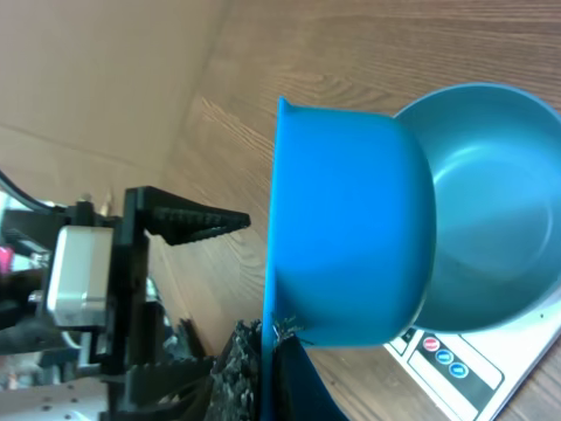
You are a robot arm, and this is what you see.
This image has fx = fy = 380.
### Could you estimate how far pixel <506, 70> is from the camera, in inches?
The camera is 13.6in from pixel <506, 70>.

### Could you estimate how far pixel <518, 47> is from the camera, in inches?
The camera is 13.4in from pixel <518, 47>.

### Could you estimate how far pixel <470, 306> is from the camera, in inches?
The camera is 10.6in from pixel <470, 306>.

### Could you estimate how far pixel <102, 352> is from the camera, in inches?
The camera is 8.7in from pixel <102, 352>.

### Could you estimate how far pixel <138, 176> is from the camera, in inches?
The camera is 39.1in from pixel <138, 176>.

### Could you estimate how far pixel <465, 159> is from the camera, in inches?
The camera is 12.2in from pixel <465, 159>.

